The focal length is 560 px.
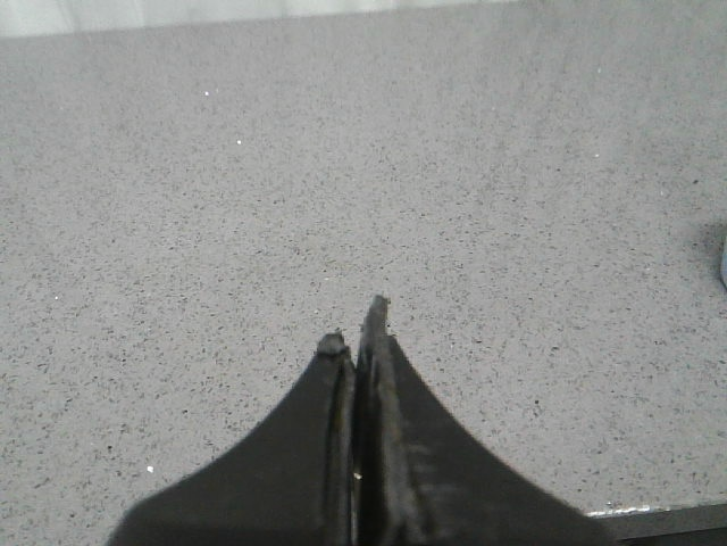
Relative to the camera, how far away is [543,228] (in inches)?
16.82

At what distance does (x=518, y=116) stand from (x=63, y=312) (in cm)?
42.6

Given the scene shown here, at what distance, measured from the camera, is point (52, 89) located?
0.625 meters

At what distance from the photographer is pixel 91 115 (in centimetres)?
58.0

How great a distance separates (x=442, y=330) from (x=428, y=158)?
0.193 meters

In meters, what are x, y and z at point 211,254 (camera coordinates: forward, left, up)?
(0.423, 0.116, -0.005)

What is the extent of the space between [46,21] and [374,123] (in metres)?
0.482

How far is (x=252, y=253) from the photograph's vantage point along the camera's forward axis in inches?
16.61

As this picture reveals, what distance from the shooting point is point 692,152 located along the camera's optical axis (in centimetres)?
48.6

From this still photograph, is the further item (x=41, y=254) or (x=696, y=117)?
(x=696, y=117)

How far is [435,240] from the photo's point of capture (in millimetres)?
423

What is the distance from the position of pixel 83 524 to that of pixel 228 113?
400 mm

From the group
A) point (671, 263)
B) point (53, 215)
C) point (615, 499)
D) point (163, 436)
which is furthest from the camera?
point (53, 215)

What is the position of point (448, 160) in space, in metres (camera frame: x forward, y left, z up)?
(0.496, -0.075, 0.077)

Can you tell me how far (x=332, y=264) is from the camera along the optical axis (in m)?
0.409

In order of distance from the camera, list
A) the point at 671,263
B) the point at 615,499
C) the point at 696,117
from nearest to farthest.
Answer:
1. the point at 615,499
2. the point at 671,263
3. the point at 696,117

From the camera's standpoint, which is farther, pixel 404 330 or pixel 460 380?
pixel 404 330

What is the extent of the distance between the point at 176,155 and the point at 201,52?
215mm

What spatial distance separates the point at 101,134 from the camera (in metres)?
0.552

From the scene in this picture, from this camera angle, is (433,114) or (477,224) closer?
(477,224)

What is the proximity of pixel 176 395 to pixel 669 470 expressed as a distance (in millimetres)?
276

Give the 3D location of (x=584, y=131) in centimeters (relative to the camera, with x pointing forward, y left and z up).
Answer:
(51.8, -20.3, 10.7)

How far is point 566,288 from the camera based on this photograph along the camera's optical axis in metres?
0.383
